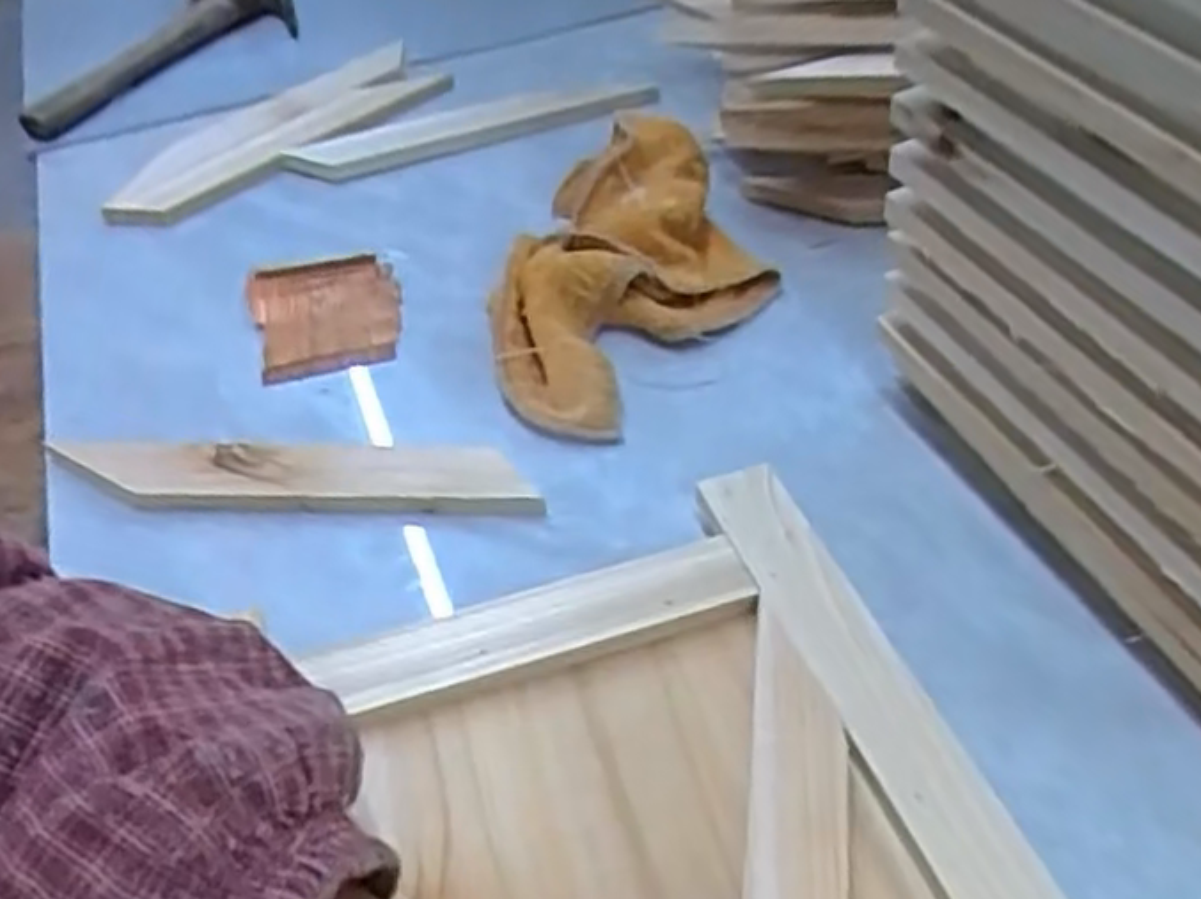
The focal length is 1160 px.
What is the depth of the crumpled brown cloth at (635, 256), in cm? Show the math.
Endpoints: (495, 373), (710, 177)
True size ≈ 12.5 cm
Size in pixels = √((710 − 495)² + (373 − 177)²) = 291 px
Depth = focal length × true size / size in pixels = 1160 × 12.5 / 291 = 49.8 cm
